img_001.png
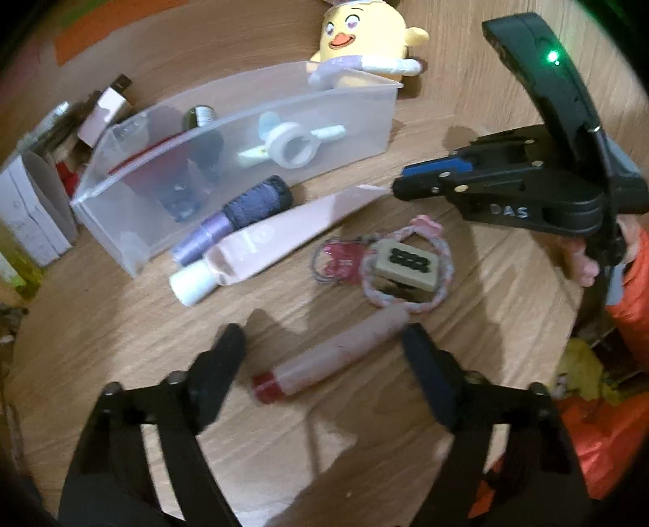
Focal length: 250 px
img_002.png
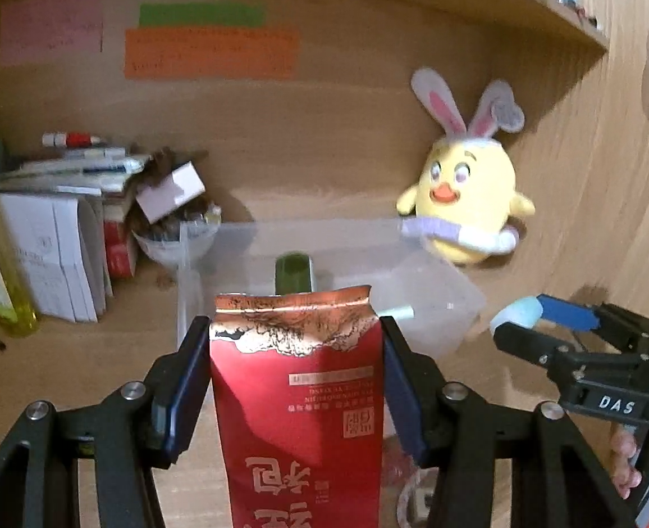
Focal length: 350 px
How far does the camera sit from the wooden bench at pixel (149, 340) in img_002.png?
28.8 cm.

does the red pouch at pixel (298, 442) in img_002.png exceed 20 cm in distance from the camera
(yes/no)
No.

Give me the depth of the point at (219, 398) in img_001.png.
7.6 cm.

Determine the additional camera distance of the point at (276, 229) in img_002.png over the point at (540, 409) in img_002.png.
28.2 cm.

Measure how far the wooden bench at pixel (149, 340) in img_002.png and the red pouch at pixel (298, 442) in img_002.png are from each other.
24.2 cm.

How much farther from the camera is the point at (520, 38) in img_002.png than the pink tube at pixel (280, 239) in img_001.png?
23.0 cm.

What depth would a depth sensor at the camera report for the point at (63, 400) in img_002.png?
20.8 cm.

